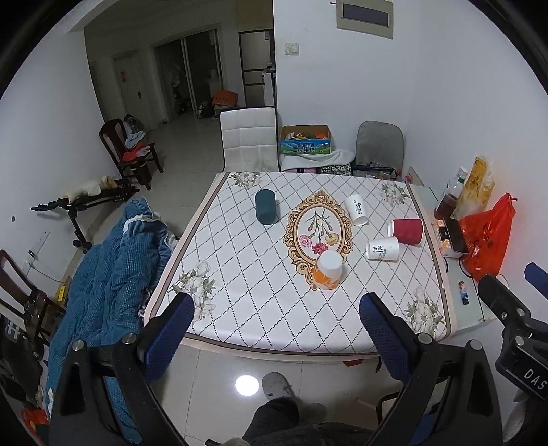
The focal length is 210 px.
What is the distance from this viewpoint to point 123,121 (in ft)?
9.05

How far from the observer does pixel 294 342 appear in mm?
454

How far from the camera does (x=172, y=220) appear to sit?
1875 mm

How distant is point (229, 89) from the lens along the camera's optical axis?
3.52m

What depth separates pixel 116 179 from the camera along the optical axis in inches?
77.57

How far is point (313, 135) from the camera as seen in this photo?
4.664ft

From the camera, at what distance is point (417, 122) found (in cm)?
106.7

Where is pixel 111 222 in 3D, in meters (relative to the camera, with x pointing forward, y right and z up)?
(1.868, -1.876, 0.118)

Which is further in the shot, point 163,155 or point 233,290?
point 163,155

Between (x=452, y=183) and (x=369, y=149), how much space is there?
917 millimetres

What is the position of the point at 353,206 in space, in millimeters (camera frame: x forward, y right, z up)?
(672, 265, 88)

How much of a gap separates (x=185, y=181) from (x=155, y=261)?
5.134ft

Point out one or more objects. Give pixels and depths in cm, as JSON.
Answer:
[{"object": "cardboard box", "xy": [306, 139], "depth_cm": 130.6}, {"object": "red cup", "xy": [407, 231], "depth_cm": 58.2}, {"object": "dark teal cup", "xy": [265, 206], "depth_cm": 68.1}, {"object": "white printed cup", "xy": [382, 249], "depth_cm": 55.0}, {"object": "blue quilt", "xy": [109, 268], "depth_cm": 94.0}, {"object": "patterned table", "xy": [239, 294], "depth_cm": 54.7}]

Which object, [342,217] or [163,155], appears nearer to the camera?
[342,217]

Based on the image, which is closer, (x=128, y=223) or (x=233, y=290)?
(x=233, y=290)

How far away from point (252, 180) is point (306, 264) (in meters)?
0.47

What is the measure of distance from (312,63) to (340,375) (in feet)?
6.40

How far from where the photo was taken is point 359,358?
1.535 feet
